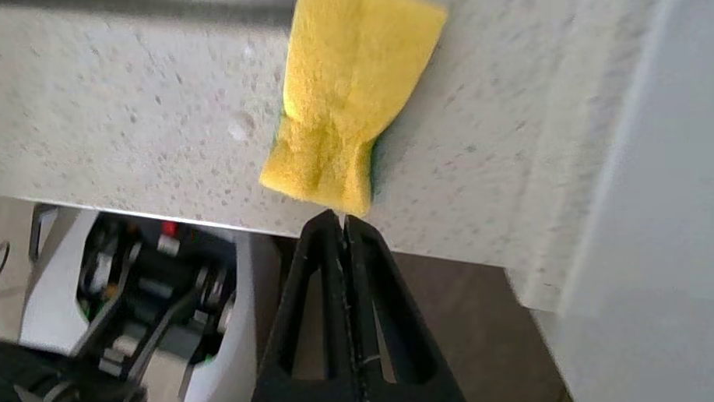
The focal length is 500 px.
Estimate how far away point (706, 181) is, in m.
0.15
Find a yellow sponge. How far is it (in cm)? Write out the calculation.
Position in the image: (365, 28)
Endpoints: (285, 76), (400, 110)
Size in pixels = sqrt((400 - 285)^2 + (110 - 76)^2) = 120 px
Actual size ≈ 5.5 cm
Depth = focal length * actual size / size in pixels = 500 * 5.5 / 120 = 22.9 cm
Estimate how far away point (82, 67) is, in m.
0.27
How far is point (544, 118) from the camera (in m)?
0.23
